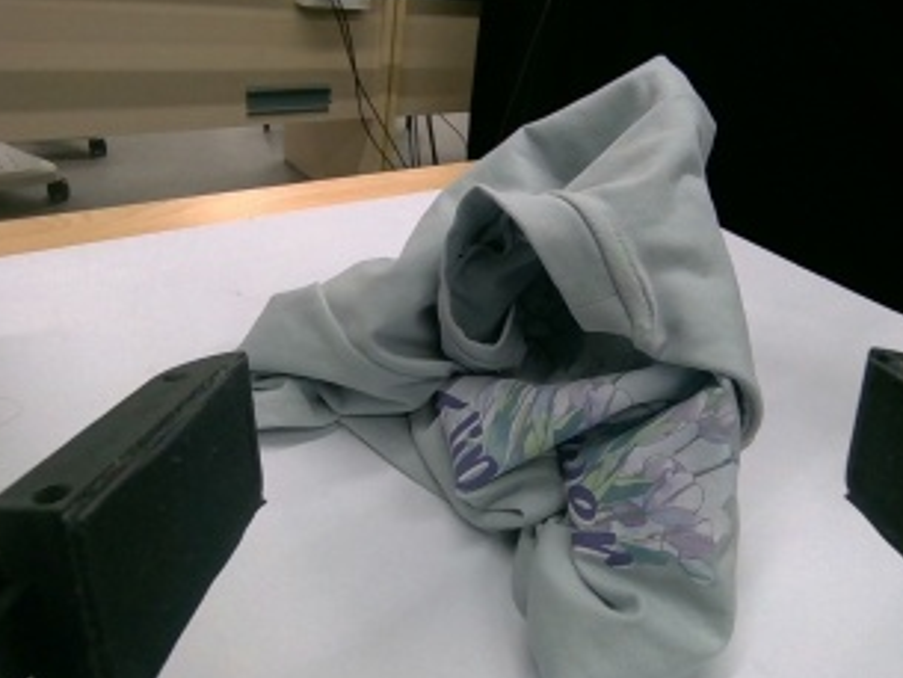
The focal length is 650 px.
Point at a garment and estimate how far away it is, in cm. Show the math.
Pixel: (525, 353)
Opposite edges: (436, 197), (730, 631)
Apparent size = √((730 - 436)² + (631 - 197)²) = 524 px
Actual size ≈ 21.0 cm
Distance from the camera = focal length · actual size / apparent size = 650 · 21.0 / 524 = 26.0 cm
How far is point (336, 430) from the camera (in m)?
0.311
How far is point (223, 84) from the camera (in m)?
1.364
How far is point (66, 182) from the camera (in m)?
1.643
